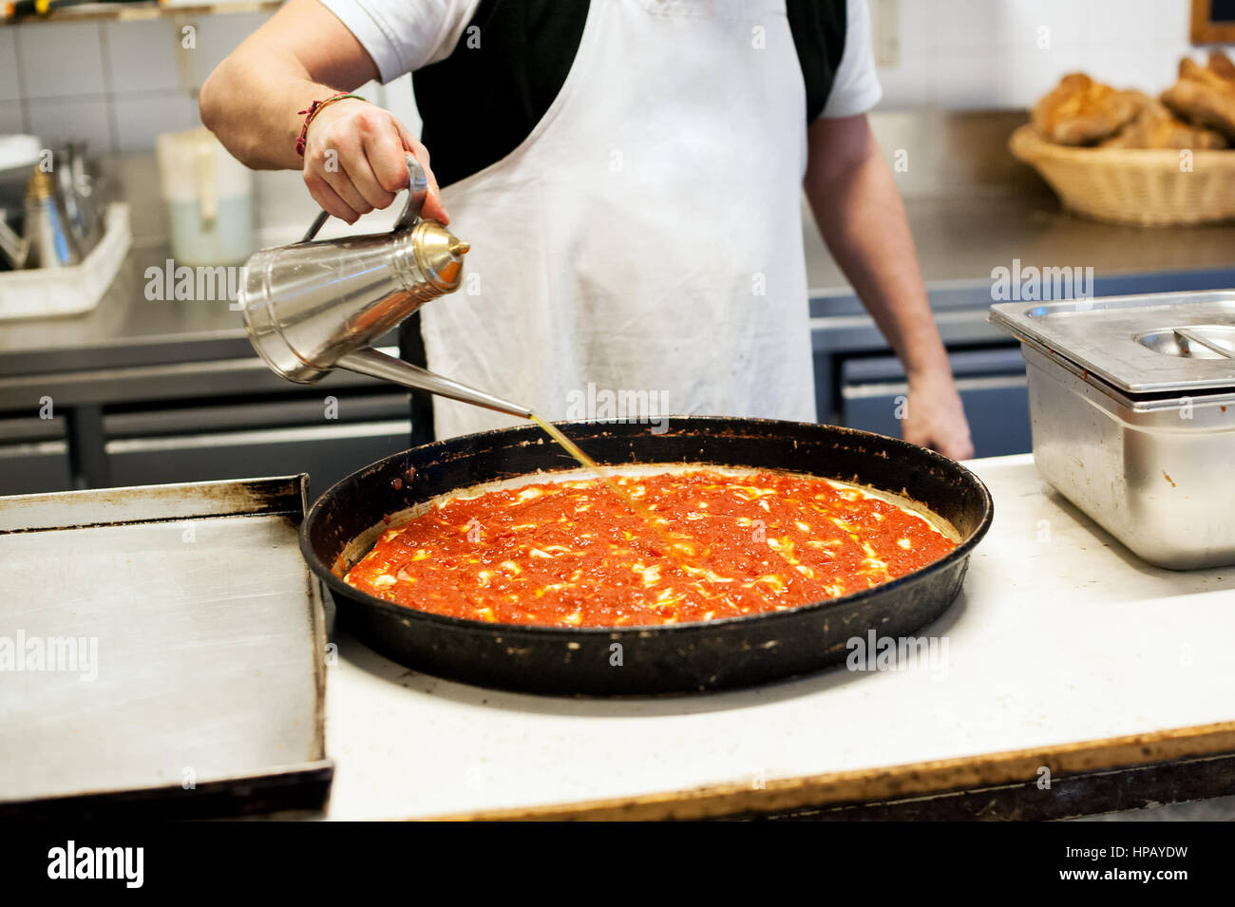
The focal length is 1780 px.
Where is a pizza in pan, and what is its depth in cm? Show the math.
Pixel: (646, 548)
Opposite edges: (345, 577), (952, 538)
Span in the image = √((952 − 345)² + (577 − 538)²) = 608 px
True span ≈ 47.0 cm
Distance = focal length × true span / span in the image = 1780 × 47.0 / 608 = 137.6 cm
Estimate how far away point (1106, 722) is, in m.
1.129
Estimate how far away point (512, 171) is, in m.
1.700
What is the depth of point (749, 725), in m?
1.144
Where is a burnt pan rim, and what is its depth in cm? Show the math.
Pixel: (646, 629)
Opposite edges: (300, 549), (992, 515)
Span in the image = √((992 − 300)² + (549 − 515)²) = 693 px
True span ≈ 46.9 cm
Distance = focal length × true span / span in the image = 1780 × 46.9 / 693 = 120.5 cm
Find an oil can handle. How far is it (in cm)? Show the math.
Pixel: (408, 209)
Opposite edges: (300, 239), (427, 186)
Span in the image = √((427 − 300)² + (239 − 186)²) = 138 px
True span ≈ 9.8 cm
Distance = focal length × true span / span in the image = 1780 × 9.8 / 138 = 126.4 cm
